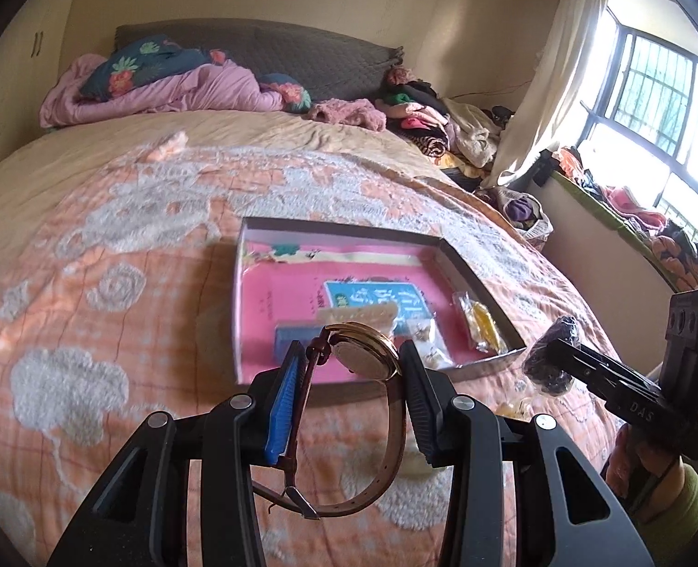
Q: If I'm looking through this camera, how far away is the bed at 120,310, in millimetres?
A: The bed at 120,310 sits about 215 mm away.
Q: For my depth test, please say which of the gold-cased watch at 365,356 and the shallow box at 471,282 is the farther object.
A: The shallow box lies farther out.
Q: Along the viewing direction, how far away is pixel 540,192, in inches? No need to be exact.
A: Roughly 64 in.
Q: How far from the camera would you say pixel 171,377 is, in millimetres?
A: Depth: 187 mm.
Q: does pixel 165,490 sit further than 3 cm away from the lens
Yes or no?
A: yes
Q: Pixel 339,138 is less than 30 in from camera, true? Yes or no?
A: no
